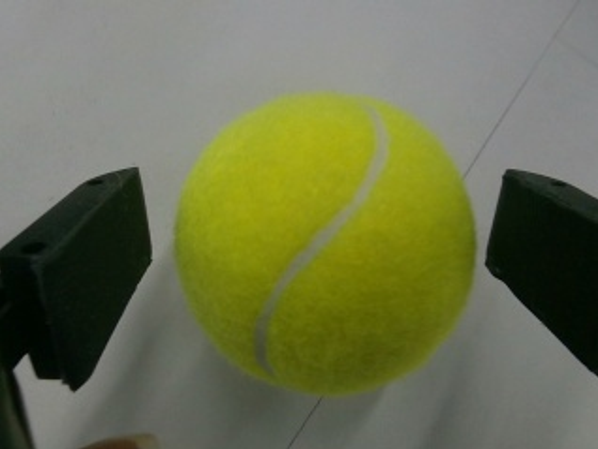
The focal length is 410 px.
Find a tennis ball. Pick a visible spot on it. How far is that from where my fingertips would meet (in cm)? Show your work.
Where the fingertips would meet: at (311, 208), depth ≈ 10.8 cm
Tennis ball: at (324, 243), depth ≈ 6.4 cm
Forward = object depth - fingertip depth = 6.4 - 10.8 = -4.4 cm
Right of the fingertips ≈ 0.0 cm
Down from the fingertips ≈ 0.7 cm
Total distance = √(forward² + right² + down²) = √((-4.4)² + 0.0² + 0.7²) = 4.5 cm
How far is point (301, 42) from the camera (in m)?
0.14
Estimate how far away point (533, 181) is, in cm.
8.6
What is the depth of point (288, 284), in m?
0.07
